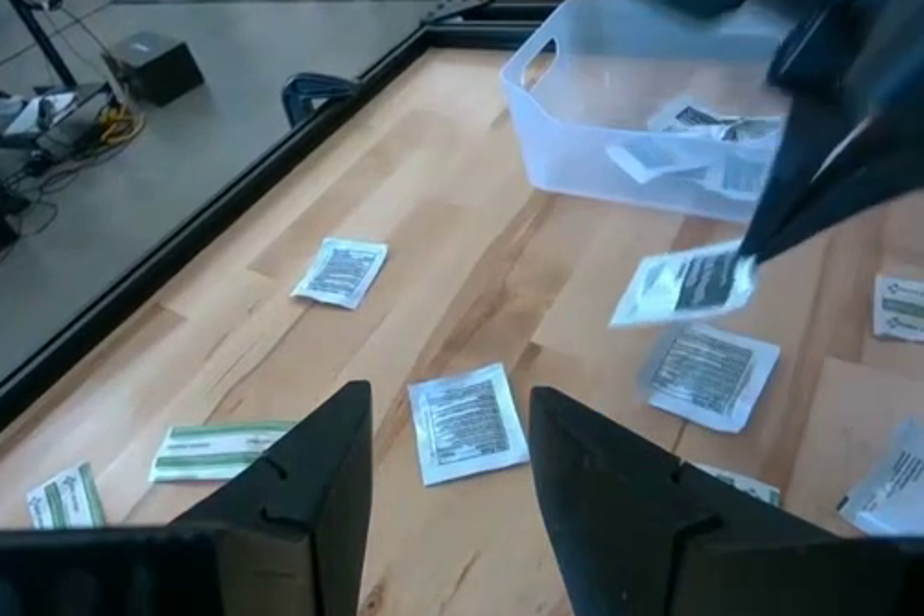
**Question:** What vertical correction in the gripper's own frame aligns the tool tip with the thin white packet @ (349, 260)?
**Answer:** It's 5.5 cm down.

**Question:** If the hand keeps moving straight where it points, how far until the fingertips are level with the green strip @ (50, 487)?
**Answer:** Roughly 18.3 cm ahead of the tips.

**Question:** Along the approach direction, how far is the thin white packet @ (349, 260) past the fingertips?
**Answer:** Around 29.8 cm forward.

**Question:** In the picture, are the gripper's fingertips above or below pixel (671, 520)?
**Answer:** In the picture, the gripper's fingertips are above pixel (671, 520).

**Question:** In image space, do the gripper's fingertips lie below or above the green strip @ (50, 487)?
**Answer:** In the 2D image, the gripper's fingertips are above the green strip @ (50, 487).

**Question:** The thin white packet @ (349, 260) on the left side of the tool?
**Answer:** Yep.

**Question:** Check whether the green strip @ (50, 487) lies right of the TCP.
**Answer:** Nope.

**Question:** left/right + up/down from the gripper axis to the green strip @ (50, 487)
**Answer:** It's 20.9 cm left and 15.6 cm down in the gripper's frame.

